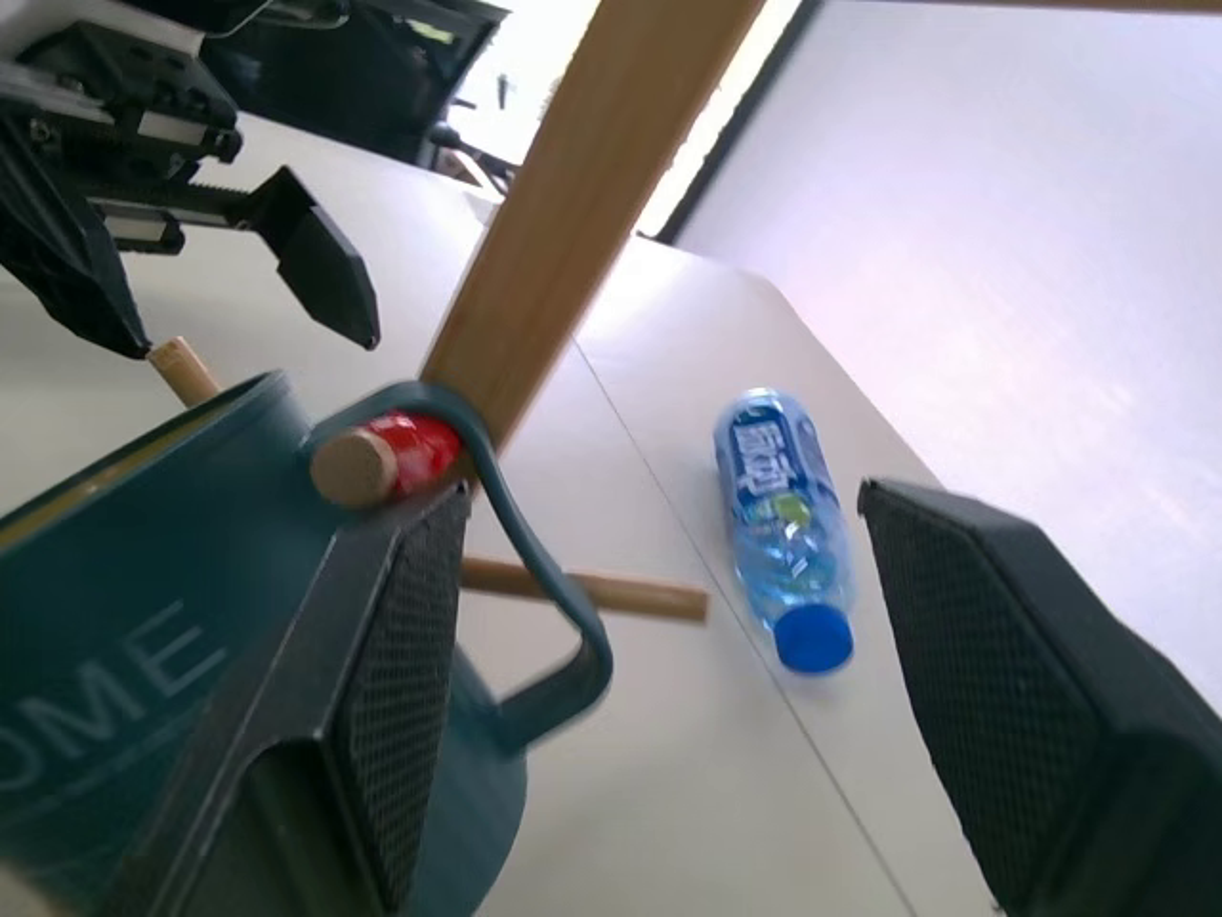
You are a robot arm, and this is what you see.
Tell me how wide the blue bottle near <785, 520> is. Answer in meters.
0.064 m
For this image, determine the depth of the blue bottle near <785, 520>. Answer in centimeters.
41.5 cm
